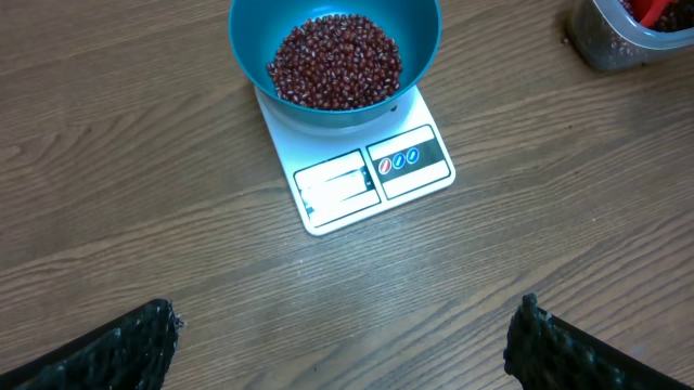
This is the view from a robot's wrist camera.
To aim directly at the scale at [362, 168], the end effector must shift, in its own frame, down.
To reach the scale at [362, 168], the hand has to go right.
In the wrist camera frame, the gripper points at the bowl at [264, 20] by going up.
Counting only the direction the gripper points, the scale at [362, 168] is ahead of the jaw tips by 23.7 cm.
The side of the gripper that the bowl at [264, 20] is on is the left.
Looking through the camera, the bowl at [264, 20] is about 31.0 cm away.
